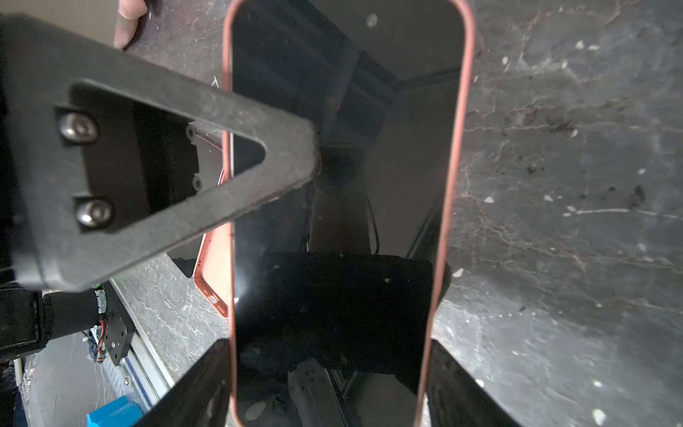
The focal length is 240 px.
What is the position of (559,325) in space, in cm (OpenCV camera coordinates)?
(12.3, 5.6, 12.7)

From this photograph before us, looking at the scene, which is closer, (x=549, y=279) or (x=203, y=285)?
(x=549, y=279)

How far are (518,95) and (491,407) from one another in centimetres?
14.9

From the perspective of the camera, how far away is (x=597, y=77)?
121mm

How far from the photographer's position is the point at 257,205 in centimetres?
7.3

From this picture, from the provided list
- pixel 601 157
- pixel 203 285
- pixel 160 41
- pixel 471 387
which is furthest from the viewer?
pixel 160 41

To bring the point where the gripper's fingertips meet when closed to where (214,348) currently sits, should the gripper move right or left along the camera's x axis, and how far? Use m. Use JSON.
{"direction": "left", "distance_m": 0.040}

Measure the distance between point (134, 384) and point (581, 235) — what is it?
518 mm

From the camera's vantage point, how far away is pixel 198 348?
0.913 feet

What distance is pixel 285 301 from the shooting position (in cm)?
8.6

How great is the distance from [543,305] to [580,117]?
0.094 meters

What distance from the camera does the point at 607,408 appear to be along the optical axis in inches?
4.66

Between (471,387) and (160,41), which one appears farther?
(160,41)

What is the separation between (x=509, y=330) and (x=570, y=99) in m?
0.121

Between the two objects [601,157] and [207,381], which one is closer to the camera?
[207,381]

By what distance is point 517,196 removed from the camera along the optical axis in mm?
136

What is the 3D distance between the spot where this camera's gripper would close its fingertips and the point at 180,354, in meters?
0.294

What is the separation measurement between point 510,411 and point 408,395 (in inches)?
3.89

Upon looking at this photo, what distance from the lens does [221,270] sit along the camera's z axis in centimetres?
26.0

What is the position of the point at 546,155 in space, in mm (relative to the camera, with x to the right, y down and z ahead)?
(119, -30, 130)

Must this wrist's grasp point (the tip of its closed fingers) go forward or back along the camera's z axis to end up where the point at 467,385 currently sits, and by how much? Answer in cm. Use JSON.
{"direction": "back", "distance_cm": 2.4}

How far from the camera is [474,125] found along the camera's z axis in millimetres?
147

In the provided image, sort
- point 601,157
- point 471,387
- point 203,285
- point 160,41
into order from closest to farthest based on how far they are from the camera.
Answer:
point 471,387, point 601,157, point 203,285, point 160,41

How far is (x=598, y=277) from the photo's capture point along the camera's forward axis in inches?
4.74

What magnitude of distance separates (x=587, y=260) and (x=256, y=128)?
0.169 metres

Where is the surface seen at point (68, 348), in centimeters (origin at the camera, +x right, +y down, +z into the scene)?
(-52.5, 25.3, 48.2)

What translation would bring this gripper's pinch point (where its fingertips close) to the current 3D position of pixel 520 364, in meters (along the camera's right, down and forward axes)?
(0.107, 0.029, 0.040)
